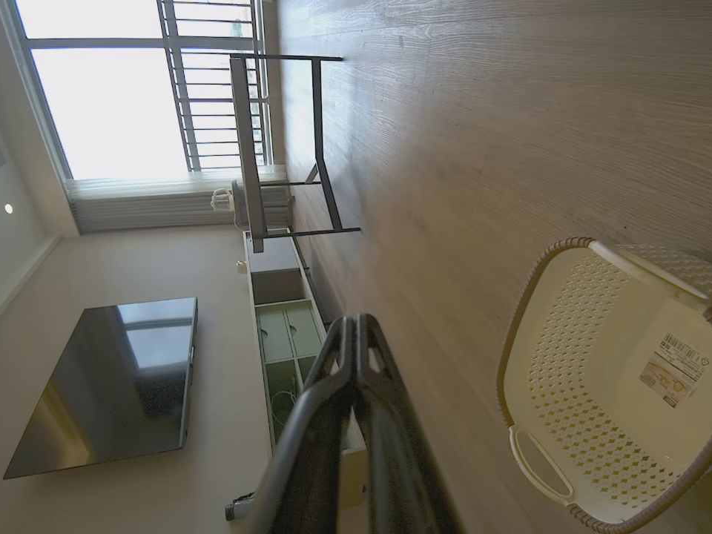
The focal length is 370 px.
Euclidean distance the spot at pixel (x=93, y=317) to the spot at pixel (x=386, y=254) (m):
2.02
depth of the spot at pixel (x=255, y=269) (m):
2.28
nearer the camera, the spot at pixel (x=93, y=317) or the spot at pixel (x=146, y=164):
spot at pixel (x=93, y=317)
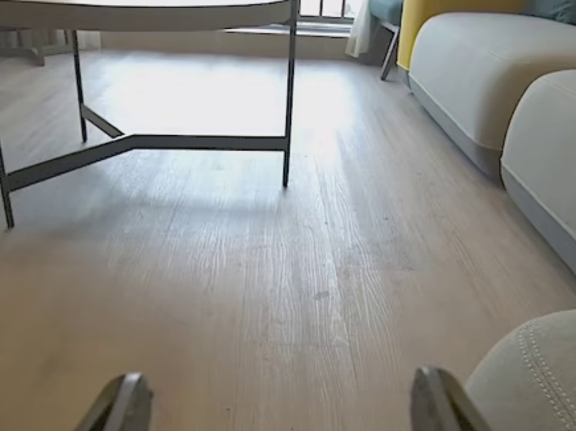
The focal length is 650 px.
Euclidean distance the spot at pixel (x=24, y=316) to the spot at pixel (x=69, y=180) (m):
0.66
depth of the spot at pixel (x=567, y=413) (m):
0.37
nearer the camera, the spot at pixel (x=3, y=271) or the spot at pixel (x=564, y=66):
spot at pixel (x=3, y=271)
